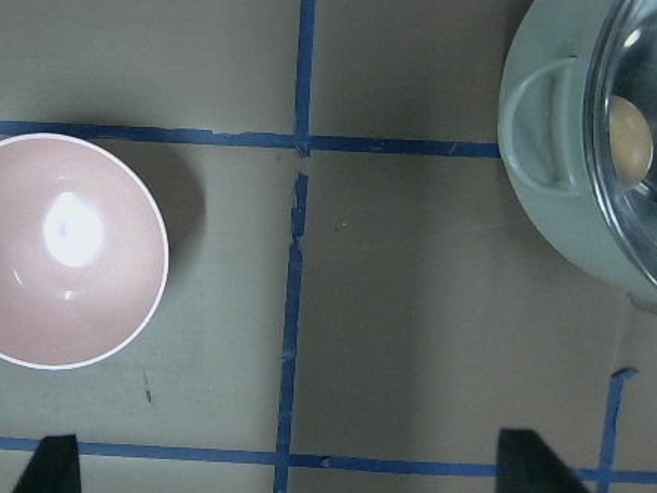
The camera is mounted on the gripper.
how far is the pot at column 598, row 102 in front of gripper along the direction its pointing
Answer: 0.191 m
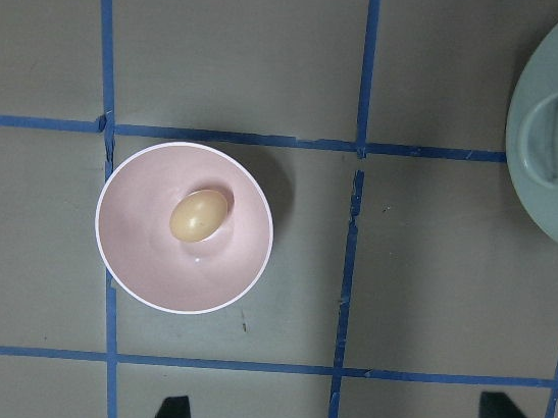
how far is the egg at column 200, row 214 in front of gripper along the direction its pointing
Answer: 0.269 m
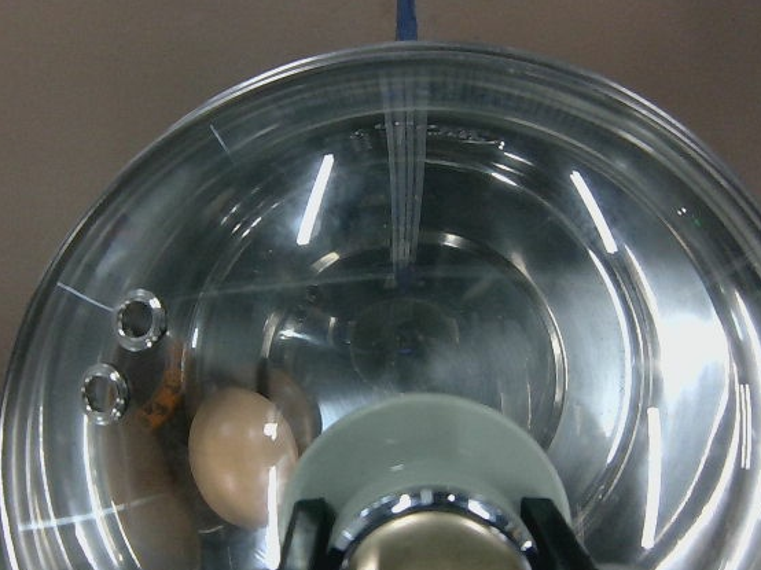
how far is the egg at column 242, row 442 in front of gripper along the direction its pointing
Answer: 0.087 m
